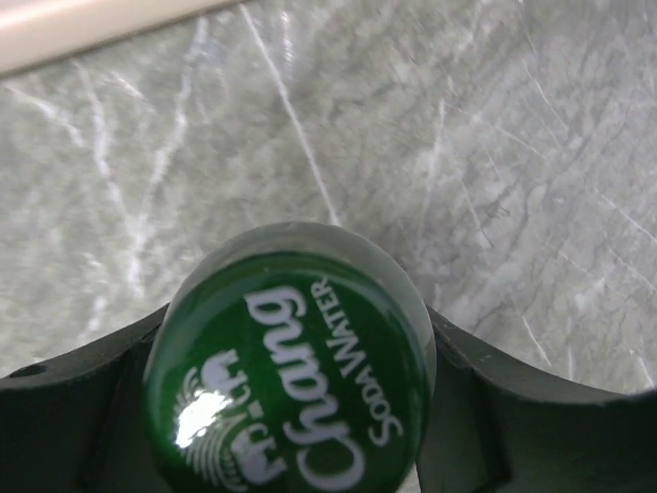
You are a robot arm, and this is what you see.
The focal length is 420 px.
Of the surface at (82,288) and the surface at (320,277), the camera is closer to the surface at (320,277).
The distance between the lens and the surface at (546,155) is 9.4 in.
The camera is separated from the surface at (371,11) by 9.6 in.
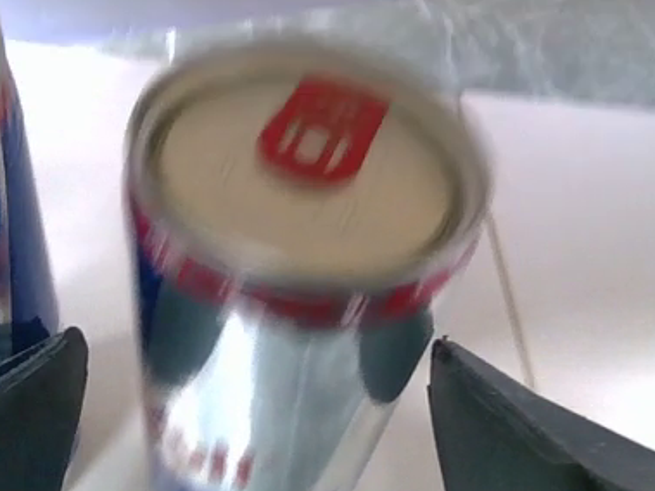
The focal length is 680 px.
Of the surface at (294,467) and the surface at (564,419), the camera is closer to the surface at (564,419).
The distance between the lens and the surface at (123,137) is 11.2 in.
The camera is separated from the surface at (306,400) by 4.1 in.
